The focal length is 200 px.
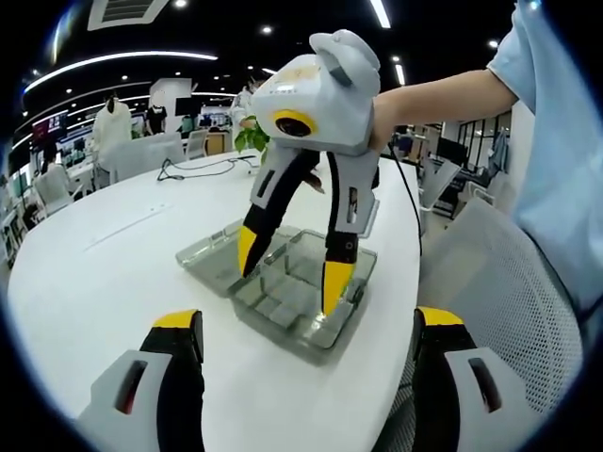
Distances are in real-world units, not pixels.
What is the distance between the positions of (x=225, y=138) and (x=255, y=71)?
2023 mm

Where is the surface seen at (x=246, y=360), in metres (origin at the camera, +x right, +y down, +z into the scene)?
(-0.059, 0.134, 0.158)

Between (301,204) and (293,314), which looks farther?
(301,204)

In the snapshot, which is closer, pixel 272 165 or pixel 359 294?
pixel 272 165

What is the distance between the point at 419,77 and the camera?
3114mm

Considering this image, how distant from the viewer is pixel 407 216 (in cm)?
51.2

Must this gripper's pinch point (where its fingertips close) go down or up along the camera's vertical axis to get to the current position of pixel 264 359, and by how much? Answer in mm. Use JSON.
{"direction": "down", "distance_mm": 75}

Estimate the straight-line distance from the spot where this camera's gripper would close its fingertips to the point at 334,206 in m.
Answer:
0.082

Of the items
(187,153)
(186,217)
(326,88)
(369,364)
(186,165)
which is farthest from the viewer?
(187,153)

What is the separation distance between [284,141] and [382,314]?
0.226m

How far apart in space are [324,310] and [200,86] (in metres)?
6.249

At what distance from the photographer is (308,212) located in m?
0.474

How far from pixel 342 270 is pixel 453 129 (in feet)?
20.894

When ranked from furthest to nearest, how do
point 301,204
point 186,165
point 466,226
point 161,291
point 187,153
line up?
point 187,153, point 186,165, point 301,204, point 466,226, point 161,291

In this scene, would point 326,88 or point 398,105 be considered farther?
point 398,105

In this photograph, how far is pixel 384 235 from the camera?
40.3 cm

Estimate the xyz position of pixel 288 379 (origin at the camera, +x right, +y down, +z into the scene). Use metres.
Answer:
(-0.016, 0.145, 0.145)

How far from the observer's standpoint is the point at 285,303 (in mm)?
231

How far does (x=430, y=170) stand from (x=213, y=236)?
121.32 inches

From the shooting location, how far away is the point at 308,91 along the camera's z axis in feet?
0.280

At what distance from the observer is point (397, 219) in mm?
482

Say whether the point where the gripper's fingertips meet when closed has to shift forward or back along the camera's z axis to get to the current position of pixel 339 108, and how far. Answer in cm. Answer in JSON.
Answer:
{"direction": "back", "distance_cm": 2.1}

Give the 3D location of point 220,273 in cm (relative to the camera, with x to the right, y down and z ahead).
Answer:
(-10.8, 6.1, 22.8)

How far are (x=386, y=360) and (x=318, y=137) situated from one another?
0.220 meters

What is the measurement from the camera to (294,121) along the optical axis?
102mm

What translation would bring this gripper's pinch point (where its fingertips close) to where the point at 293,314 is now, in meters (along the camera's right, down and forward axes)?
(-0.018, 0.047, 0.102)

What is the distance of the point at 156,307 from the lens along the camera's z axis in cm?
18.6
